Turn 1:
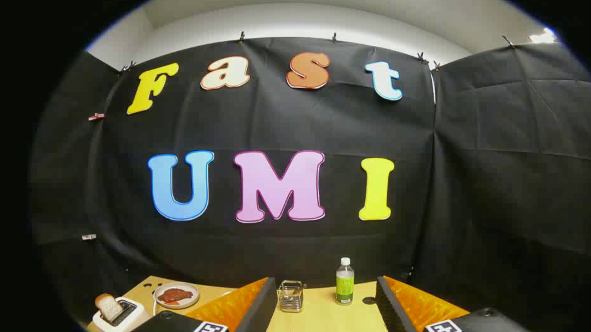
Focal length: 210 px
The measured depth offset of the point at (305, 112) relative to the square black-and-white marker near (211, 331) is 33.5 in.
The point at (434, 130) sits 37.4 in from the camera.
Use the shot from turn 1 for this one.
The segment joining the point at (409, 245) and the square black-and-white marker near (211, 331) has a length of 42.7 in.
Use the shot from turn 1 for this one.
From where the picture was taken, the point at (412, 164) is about 35.9 in away.
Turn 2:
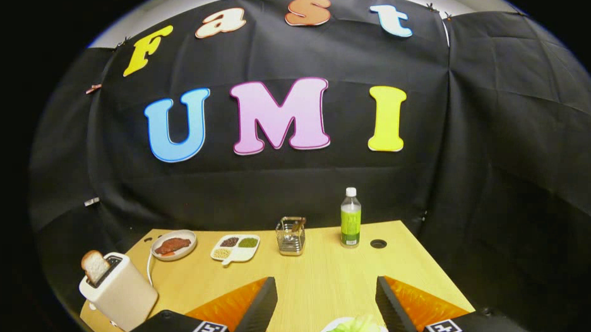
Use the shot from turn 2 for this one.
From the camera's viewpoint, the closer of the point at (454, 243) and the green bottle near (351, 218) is the green bottle near (351, 218).
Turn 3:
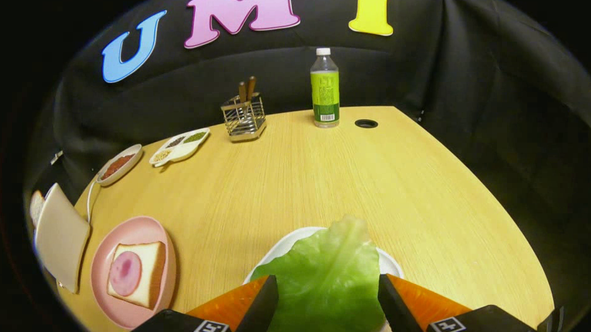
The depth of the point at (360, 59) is 24.1 in.
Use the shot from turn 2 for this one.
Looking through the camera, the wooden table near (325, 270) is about 20.1 in away.
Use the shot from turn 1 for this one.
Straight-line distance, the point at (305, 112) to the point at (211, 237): 29.3 in.
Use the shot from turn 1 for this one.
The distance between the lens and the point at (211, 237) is 31.3 in.
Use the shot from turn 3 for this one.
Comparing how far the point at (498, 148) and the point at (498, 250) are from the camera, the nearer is the point at (498, 250).
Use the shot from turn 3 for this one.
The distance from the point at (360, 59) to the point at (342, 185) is 23.0 in.
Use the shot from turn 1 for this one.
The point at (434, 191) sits 34.0 in from the camera.
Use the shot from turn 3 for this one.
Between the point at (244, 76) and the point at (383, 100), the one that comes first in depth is the point at (244, 76).
